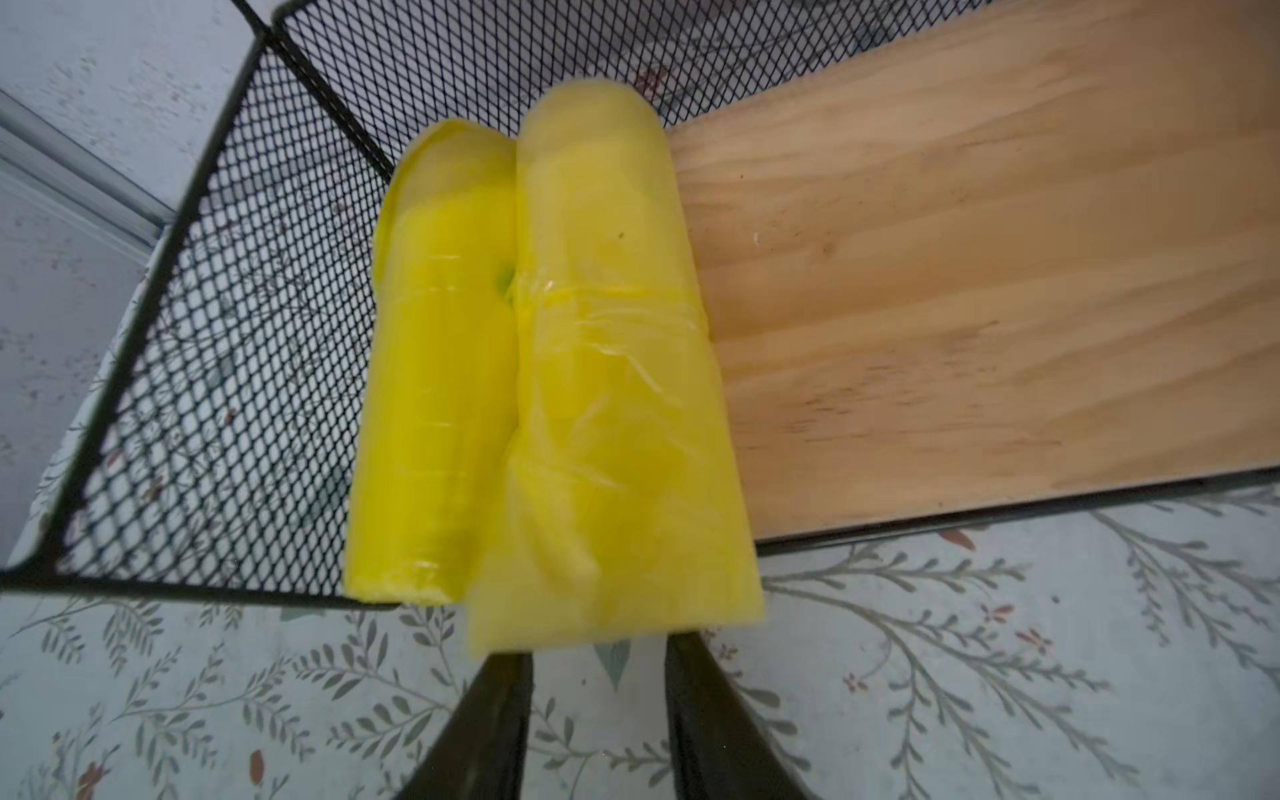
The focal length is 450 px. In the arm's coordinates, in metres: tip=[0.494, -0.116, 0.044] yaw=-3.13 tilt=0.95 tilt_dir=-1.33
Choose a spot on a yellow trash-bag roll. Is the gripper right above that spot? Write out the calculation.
Yellow trash-bag roll: pixel (437, 421)
Going straight down, the gripper lands at: (649, 643)
Gap right in the image ≈ -0.040 m
Gap up in the image ≈ 0.048 m
Image right, in the arm's axes = (cos(yaw), sin(yaw)) = (cos(-3.13), sin(-3.13)) = (-1.000, -0.012)
Image up, in the arm's axes = (-sin(yaw), cos(yaw)) = (0.012, -1.000)
Move = gap right · image right + gap up · image up = -0.040 · (-1.000, -0.012) + 0.048 · (0.012, -1.000) = (0.041, -0.048) m
New position = tip + move = (0.494, -0.116) + (0.041, -0.048) = (0.535, -0.164) m
Length of the move = √(0.041² + (-0.048)²) = 0.063 m
Lined up (within 0.02 m)? 0.063 ≥ 0.02, so no
